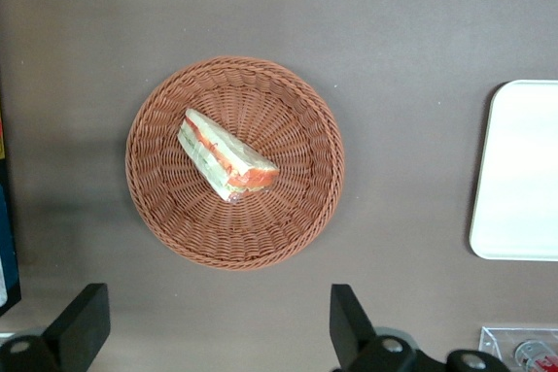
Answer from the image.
<question>What planar nudge makes the fingers point straight at the basket at (162,96) in centimetres?</question>
<answer>That's 10.0cm left and 9.1cm up.</answer>
<question>Q: how far are the fingertips from the sandwich at (226,156) in centimetres?</question>
<answer>It's 29.1cm.</answer>
<question>Tell me the along-axis distance from the gripper's tips to the basket at (162,96). Report lengths in centimetres.</question>
<answer>Approximately 34.6cm.</answer>
